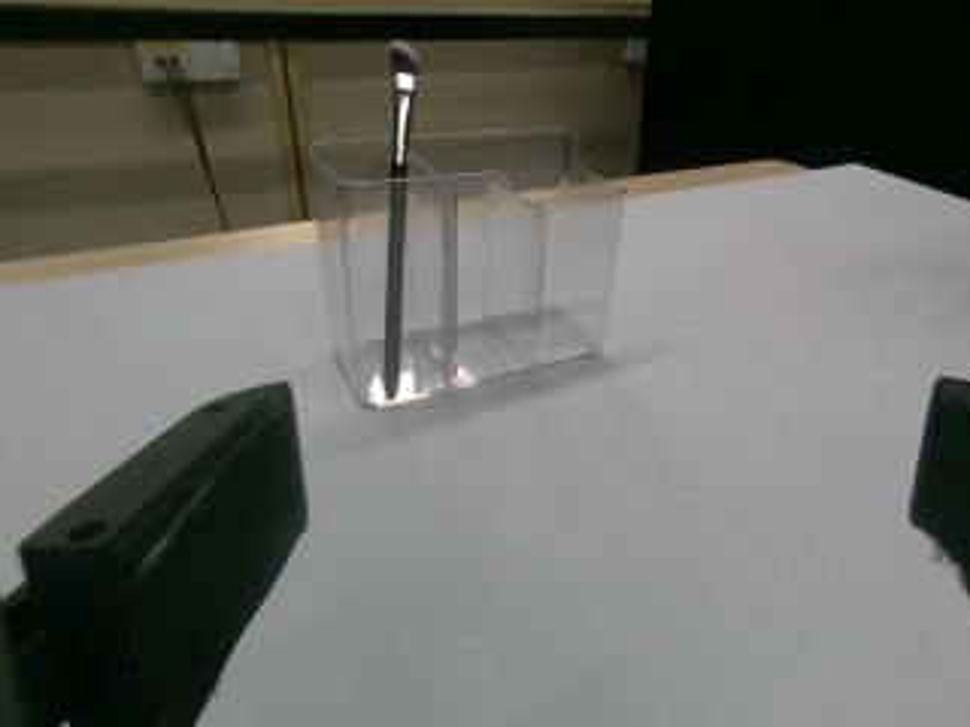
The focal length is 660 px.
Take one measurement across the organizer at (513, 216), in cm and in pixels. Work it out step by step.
Real span ≈ 11.6 cm
Edge pixels: (462, 133), (487, 381)
Span in pixels = √((487 - 462)² + (381 - 133)²) = 249 px
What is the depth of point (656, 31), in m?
1.389
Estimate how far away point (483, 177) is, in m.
0.256
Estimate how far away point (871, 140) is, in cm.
125.0
